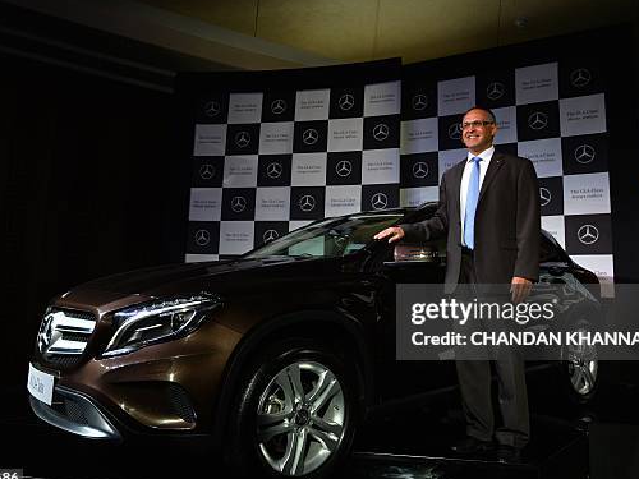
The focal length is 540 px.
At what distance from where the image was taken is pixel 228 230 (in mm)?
4802

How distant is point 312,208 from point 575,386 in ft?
7.93

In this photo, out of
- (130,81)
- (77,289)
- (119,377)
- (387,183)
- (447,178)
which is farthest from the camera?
(130,81)

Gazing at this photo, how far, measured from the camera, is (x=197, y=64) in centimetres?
511

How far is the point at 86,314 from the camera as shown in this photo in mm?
1951

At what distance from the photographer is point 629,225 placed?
3.72 metres

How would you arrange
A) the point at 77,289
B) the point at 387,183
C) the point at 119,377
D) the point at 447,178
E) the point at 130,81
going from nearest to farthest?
the point at 119,377 < the point at 77,289 < the point at 447,178 < the point at 387,183 < the point at 130,81

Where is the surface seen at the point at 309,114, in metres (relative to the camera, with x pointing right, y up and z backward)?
(-0.08, 1.11, -4.78)

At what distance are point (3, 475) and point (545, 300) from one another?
263 cm

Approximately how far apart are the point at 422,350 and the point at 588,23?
155 inches

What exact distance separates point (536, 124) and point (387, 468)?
3041 mm

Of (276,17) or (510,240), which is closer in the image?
(510,240)

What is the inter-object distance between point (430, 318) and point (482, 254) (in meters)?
0.37

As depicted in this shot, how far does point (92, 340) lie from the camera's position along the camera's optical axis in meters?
1.86

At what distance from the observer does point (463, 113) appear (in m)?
4.54

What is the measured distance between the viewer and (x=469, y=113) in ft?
8.15

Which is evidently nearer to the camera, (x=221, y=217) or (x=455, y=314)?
(x=455, y=314)

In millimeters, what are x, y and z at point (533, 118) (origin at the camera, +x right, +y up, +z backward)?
(1685, 956, -4231)

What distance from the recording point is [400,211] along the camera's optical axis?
285 cm

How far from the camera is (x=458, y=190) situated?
100 inches

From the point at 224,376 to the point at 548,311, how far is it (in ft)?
6.39

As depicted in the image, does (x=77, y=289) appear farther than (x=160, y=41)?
No

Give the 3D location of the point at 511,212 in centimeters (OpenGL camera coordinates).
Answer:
(85, 12, -237)
